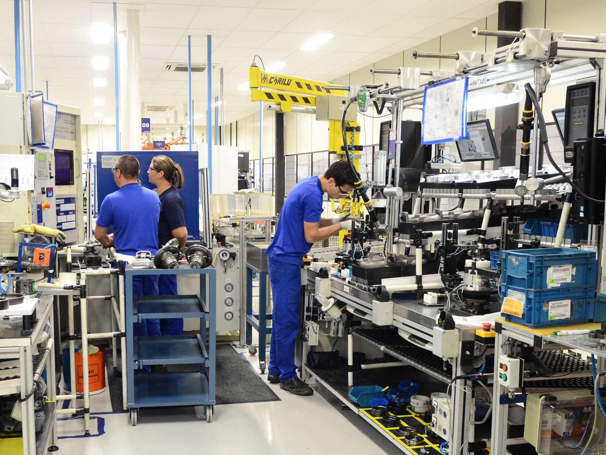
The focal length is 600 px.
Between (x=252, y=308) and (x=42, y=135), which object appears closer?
(x=42, y=135)

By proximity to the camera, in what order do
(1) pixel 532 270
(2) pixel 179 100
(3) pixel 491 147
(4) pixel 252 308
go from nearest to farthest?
(1) pixel 532 270
(3) pixel 491 147
(4) pixel 252 308
(2) pixel 179 100

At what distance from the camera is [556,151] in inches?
252

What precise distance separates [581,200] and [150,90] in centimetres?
1083

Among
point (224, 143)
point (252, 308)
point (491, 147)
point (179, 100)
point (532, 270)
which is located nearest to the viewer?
point (532, 270)

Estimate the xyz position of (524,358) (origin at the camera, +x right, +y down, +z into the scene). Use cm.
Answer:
(93, 56, 264)

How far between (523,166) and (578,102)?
409mm

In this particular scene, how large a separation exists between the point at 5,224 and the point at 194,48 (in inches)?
203

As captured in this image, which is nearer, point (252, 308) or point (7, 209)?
point (7, 209)

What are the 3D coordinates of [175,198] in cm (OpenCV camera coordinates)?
(-101, -23, 466)

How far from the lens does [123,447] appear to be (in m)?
3.25

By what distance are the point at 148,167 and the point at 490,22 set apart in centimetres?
462

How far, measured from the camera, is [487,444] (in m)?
3.15

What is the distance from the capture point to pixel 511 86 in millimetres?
3557

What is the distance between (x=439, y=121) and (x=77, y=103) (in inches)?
479

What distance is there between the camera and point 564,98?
6146mm

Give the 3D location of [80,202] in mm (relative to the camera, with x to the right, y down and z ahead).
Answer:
(-2036, -228, 5324)

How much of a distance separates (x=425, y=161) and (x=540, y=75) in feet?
3.70

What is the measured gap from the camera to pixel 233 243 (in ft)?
18.4

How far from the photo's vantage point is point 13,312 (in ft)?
7.75

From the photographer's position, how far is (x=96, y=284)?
4.25m

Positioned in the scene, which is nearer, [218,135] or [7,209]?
[7,209]

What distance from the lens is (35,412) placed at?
304cm
